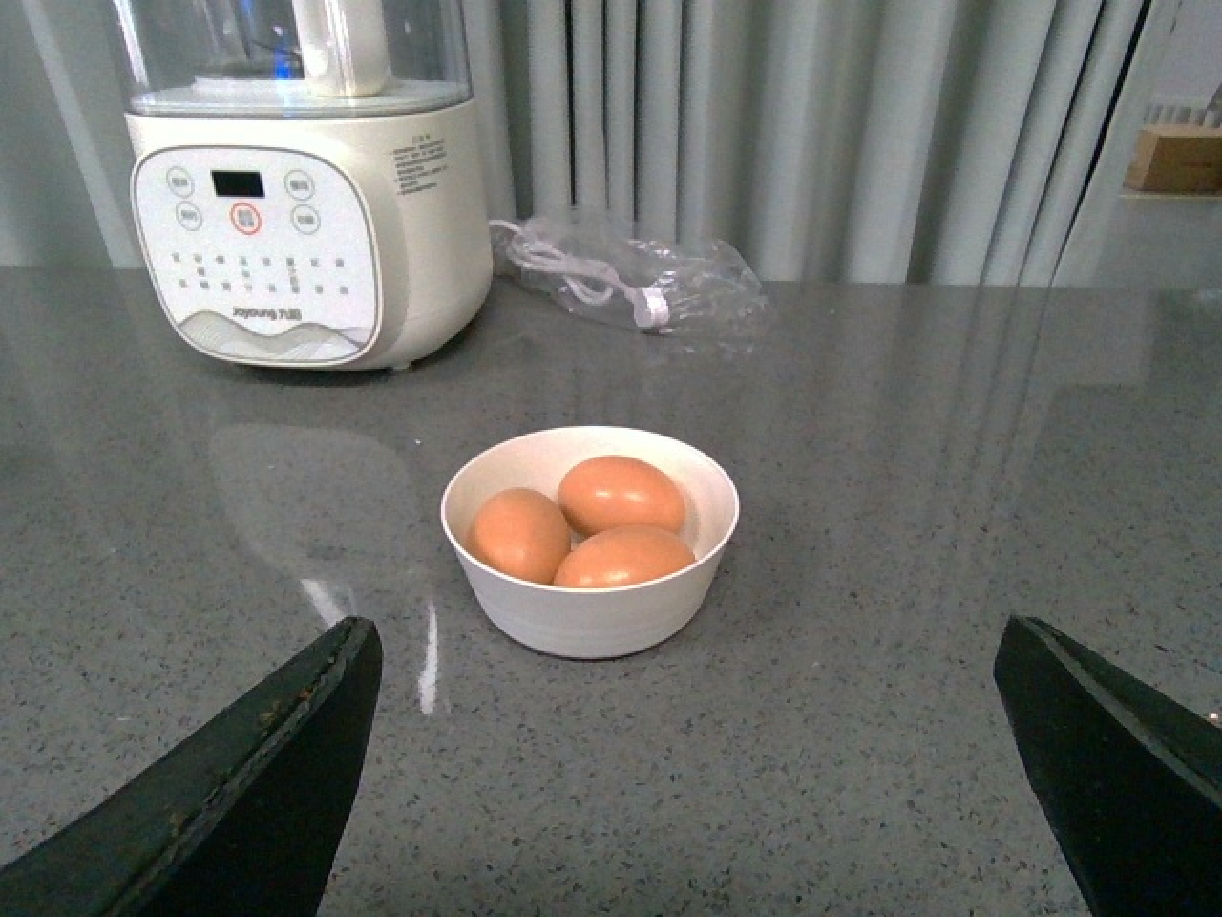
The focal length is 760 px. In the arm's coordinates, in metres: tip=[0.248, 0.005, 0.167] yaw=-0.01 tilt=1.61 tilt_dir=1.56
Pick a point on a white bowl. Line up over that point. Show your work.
White bowl: pixel (631, 619)
Where the gripper would land: below the picture
Gap right in the picture: about -0.003 m
Gap up in the picture: about 0.140 m
Picture right, in the arm's axes = (cos(yaw), sin(yaw)) = (cos(-0.01), sin(-0.01)) = (1.000, -0.010)
Picture up, in the arm's axes = (-sin(yaw), cos(yaw)) = (0.010, 1.000)
Move = gap right * picture right + gap up * picture up = -0.003 * (1.000, -0.010) + 0.140 * (0.010, 1.000) = (-0.002, 0.140) m
New position = tip + move = (0.248, 0.005) + (-0.002, 0.140) = (0.246, 0.145) m
Length of the move = sqrt((-0.002)^2 + 0.140^2) = 0.140 m
Lined up to begin with (within 0.02 m)? 0.140 >= 0.02, so no
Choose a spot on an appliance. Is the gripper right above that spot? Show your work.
Appliance: pixel (308, 180)
Where the gripper would land: below the picture
Gap right in the picture: about -0.180 m
Gap up in the picture: about 0.374 m
Picture right, in the arm's axes = (cos(yaw), sin(yaw)) = (cos(-0.01), sin(-0.01)) = (1.000, -0.010)
Picture up, in the arm's axes = (-sin(yaw), cos(yaw)) = (0.010, 1.000)
Move = gap right * picture right + gap up * picture up = -0.180 * (1.000, -0.010) + 0.374 * (0.010, 1.000) = (-0.176, 0.376) m
New position = tip + move = (0.248, 0.005) + (-0.176, 0.376) = (0.072, 0.381) m
Length of the move = sqrt((-0.176)^2 + 0.376^2) = 0.415 m
Lined up (within 0.02 m)? 0.415 >= 0.02, so no
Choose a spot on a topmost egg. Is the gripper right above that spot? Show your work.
Topmost egg: pixel (608, 491)
Where the gripper would land: below the picture
Gap right in the picture: about -0.011 m
Gap up in the picture: about 0.208 m
Picture right, in the arm's axes = (cos(yaw), sin(yaw)) = (cos(-0.01), sin(-0.01)) = (1.000, -0.010)
Picture up, in the arm's axes = (-sin(yaw), cos(yaw)) = (0.010, 1.000)
Move = gap right * picture right + gap up * picture up = -0.011 * (1.000, -0.010) + 0.208 * (0.010, 1.000) = (-0.009, 0.208) m
New position = tip + move = (0.248, 0.005) + (-0.009, 0.208) = (0.239, 0.213) m
Length of the move = sqrt((-0.009)^2 + 0.208^2) = 0.208 m
Lined up (within 0.02 m)? 0.208 >= 0.02, so no
